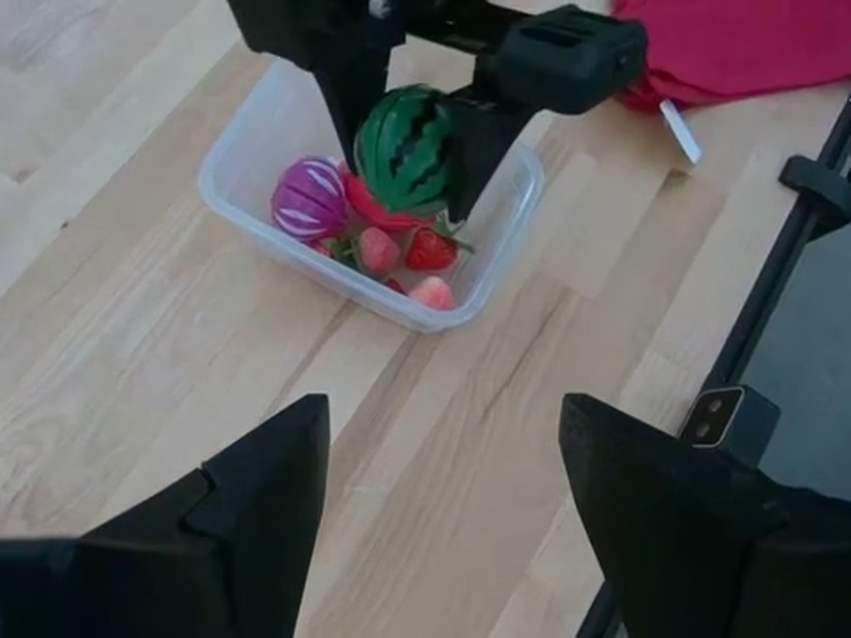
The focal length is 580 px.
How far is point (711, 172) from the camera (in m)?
0.429
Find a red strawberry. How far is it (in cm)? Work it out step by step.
Position in the image: (380, 254)
Edges: (360, 236), (392, 268)
Size in the image = sqrt((392 - 360)^2 + (268 - 236)^2) = 45 px
Actual size: about 3.0 cm
Distance from the camera = focal length * actual size / size in the image = 580 * 3.0 / 45 = 38.7 cm
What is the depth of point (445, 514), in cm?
35.3
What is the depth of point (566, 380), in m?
0.380
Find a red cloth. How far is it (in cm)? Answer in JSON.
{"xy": [738, 50], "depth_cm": 44.4}
